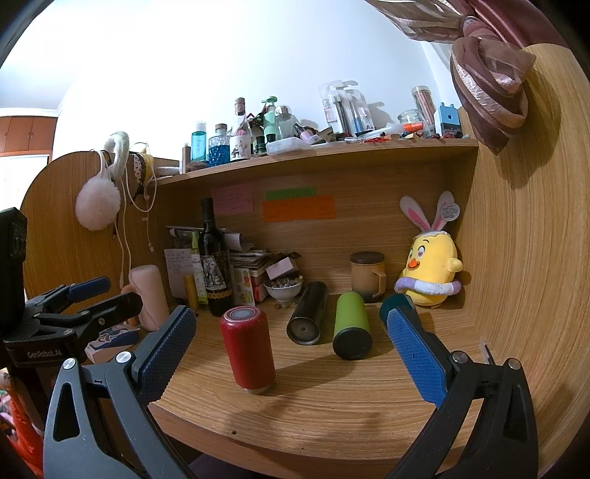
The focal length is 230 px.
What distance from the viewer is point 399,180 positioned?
54.8 cm

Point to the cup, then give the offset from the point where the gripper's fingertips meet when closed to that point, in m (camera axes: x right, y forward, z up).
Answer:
[248, 348], offset (-0.053, 0.128, -0.091)

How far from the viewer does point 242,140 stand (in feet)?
1.50

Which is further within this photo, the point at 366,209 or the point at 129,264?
the point at 366,209

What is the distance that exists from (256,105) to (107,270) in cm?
63.5

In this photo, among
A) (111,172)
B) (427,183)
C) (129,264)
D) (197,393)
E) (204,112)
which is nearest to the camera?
(197,393)

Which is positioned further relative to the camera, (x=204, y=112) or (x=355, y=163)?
(x=204, y=112)

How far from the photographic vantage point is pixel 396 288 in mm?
504

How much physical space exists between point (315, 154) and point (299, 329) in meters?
0.33

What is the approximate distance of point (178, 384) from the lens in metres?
0.29

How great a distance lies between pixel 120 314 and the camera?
0.401 ft

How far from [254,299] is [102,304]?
1.643ft

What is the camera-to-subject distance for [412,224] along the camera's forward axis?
56.1 cm

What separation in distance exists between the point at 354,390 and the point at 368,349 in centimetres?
8.0

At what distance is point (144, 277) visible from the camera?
1.428 feet

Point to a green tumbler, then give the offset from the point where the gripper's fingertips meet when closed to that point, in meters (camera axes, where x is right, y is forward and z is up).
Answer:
(351,326), offset (0.094, 0.206, -0.092)

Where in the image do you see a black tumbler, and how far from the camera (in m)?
(308, 317), 0.399 m

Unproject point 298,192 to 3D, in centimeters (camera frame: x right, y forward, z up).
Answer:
(2.1, 63.3, 14.9)

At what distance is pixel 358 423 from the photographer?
0.21m

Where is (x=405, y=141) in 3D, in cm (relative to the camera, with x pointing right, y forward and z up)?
(20.2, 33.7, 18.4)
